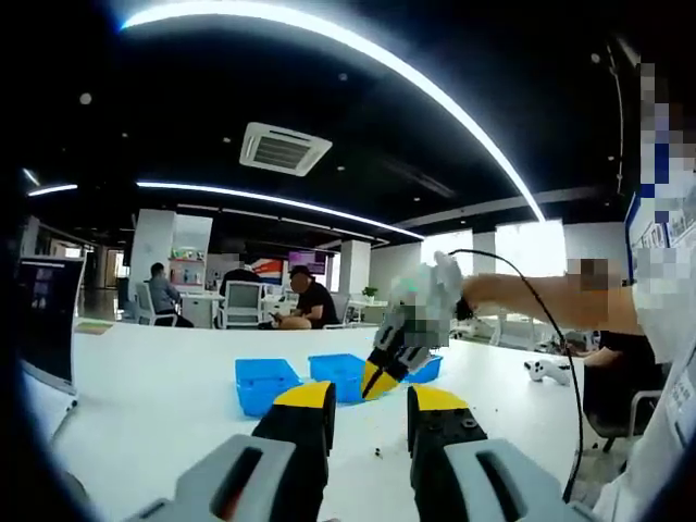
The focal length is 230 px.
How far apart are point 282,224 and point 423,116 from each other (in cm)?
409.8

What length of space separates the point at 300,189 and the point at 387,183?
4.795 feet

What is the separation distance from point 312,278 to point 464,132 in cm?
243.4

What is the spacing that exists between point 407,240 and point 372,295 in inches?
70.67

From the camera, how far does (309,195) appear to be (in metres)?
3.794

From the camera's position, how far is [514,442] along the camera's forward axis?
235mm

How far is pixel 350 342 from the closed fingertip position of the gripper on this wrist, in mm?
880

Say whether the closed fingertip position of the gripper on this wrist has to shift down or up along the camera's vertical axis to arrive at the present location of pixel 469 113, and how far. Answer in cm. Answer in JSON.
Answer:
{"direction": "up", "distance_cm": 157.6}

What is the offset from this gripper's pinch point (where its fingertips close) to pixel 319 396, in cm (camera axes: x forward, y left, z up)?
(-3.1, 1.8, -0.1)

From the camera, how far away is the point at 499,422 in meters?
0.305

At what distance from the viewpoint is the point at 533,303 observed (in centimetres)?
26.4

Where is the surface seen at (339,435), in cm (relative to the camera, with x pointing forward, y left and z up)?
(29.6, 3.8, -23.7)

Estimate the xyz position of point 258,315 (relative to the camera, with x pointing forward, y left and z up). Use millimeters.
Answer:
(2469, 1247, -397)

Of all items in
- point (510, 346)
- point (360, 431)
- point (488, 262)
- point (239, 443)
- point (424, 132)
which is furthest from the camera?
point (488, 262)

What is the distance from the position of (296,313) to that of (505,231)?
4.481 metres

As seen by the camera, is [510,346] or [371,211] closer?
[510,346]

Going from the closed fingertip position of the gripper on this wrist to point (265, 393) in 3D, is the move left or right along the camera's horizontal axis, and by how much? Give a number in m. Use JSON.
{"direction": "left", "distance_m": 0.160}

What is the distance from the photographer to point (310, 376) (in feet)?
1.755

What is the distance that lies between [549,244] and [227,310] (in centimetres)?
552.6

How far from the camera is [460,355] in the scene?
80.4cm

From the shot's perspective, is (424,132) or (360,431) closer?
(360,431)

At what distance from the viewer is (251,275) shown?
248.3cm

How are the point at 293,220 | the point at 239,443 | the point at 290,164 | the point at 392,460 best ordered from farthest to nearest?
1. the point at 293,220
2. the point at 290,164
3. the point at 392,460
4. the point at 239,443

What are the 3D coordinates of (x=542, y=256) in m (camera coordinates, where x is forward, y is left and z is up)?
(3.611, -3.582, 0.523)

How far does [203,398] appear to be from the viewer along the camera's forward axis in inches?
12.42

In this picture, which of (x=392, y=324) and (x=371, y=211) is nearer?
(x=392, y=324)

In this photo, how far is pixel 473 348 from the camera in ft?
2.936
